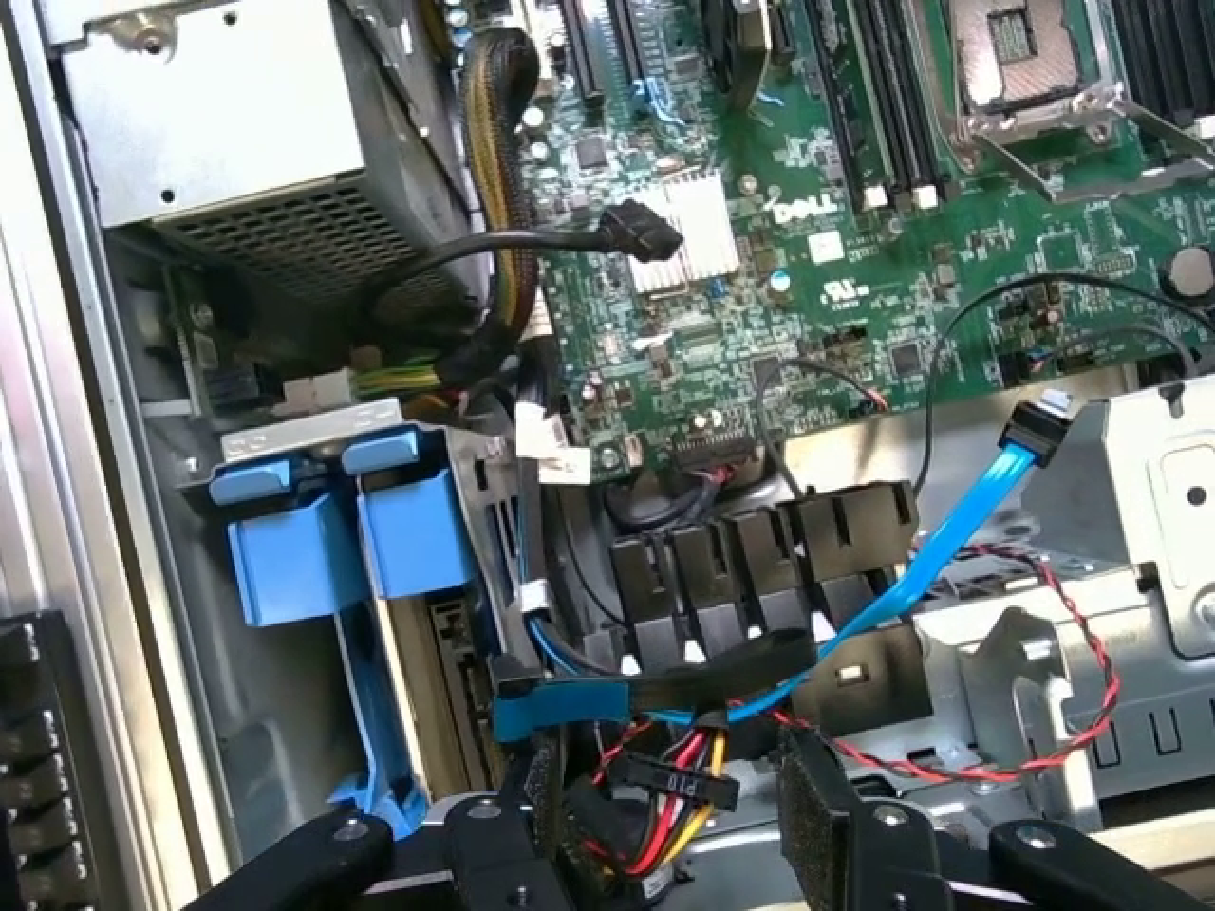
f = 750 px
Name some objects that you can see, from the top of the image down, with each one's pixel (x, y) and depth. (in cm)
- silver CPU socket: [1014, 55], 31.1 cm
- black memory slot: [589, 80], 30.6 cm
- black memory slot: [898, 101], 30.6 cm
- black memory slot: [836, 103], 30.7 cm
- silver metal bracket: [1100, 109], 30.7 cm
- silver heat sink: [304, 147], 16.9 cm
- black cable connector: [631, 226], 24.4 cm
- green motherboard: [845, 272], 31.5 cm
- black cable connector: [1041, 429], 19.7 cm
- blue plastic latch: [397, 448], 17.2 cm
- blue flat cable: [1014, 462], 19.8 cm
- blue plastic latch: [268, 479], 17.4 cm
- blue plastic latch: [414, 534], 17.9 cm
- blue plastic latch: [302, 562], 18.0 cm
- silver metal bracket: [1016, 682], 19.6 cm
- black cable connector: [635, 769], 14.9 cm
- blue plastic latch: [384, 790], 20.4 cm

